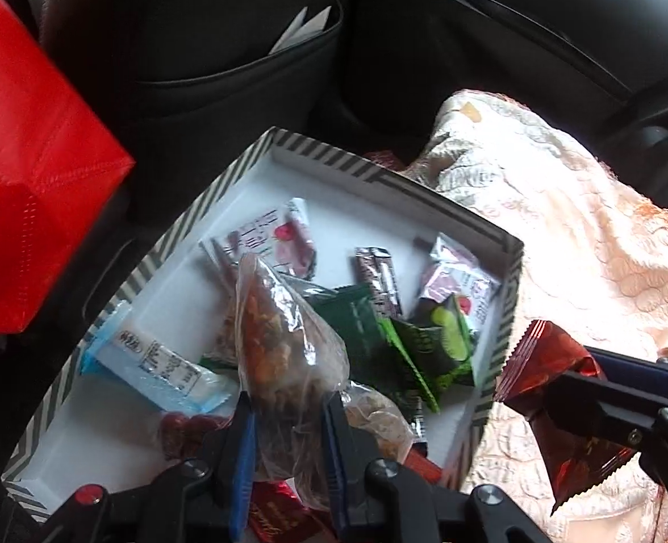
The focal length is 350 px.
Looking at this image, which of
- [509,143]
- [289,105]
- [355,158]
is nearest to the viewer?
[355,158]

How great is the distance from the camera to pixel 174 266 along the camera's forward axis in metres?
0.224

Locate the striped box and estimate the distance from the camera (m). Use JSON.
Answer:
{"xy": [500, 353], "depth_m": 0.201}

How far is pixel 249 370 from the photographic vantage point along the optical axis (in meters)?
0.109

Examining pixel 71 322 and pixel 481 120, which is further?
pixel 481 120

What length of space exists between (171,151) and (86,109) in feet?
0.277

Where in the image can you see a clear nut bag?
(287, 341)

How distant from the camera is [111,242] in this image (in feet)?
0.755

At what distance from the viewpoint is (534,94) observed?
548mm

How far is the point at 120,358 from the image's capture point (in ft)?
0.527

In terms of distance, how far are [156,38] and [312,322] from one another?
0.202 meters

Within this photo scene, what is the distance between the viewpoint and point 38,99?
0.116 meters

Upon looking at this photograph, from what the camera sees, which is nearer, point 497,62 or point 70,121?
point 70,121

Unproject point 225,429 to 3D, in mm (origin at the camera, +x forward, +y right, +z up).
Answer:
(91, -31, -46)

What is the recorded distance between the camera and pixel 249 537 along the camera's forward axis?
147mm

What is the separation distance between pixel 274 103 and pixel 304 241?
194 millimetres

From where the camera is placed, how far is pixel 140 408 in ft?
0.568

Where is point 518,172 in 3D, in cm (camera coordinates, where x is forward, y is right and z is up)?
(35.7, 21.7, 11.9)
